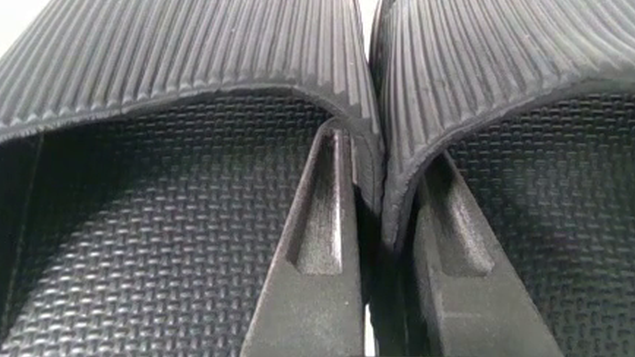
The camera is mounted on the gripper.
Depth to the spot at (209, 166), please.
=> Roughly 4.4 inches
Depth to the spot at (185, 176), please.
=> Roughly 4.4 inches
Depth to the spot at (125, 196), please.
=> Roughly 4.3 inches
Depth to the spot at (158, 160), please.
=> Roughly 4.5 inches
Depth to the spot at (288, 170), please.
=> Roughly 4.4 inches
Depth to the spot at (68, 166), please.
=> Roughly 4.4 inches
